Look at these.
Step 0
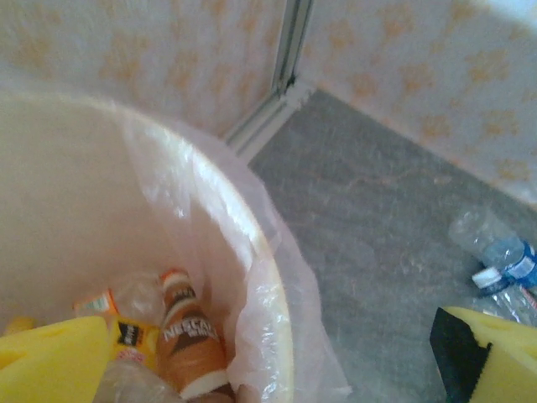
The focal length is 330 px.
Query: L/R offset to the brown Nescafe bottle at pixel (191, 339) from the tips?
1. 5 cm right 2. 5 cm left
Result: 2
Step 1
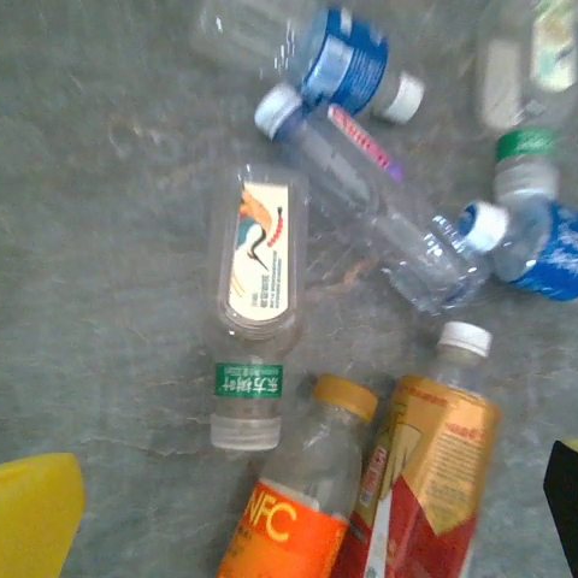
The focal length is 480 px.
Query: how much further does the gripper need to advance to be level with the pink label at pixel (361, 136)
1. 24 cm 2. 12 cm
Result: 1
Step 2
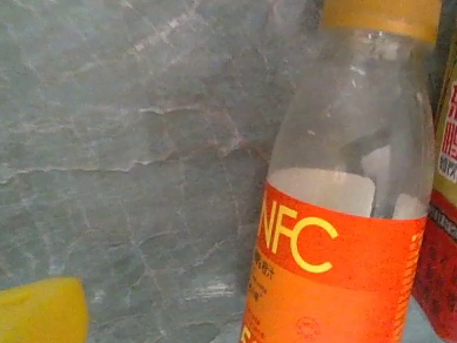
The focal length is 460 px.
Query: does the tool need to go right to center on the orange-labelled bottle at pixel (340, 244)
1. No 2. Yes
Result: 2
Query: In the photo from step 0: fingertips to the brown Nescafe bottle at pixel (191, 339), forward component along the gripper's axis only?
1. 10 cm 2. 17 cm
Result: 1
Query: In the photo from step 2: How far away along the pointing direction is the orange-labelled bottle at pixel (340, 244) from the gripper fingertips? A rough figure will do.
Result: 4 cm
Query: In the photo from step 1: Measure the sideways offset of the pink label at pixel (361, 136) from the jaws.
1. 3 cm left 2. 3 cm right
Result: 2
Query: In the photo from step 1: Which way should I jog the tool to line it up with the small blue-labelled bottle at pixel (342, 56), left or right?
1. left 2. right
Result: 2
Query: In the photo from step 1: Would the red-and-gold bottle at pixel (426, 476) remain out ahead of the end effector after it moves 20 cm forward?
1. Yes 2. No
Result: 2
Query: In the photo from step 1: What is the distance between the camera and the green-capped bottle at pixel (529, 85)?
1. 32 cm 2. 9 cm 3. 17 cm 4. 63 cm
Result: 1
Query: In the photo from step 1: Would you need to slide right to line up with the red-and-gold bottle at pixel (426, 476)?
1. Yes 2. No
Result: 1
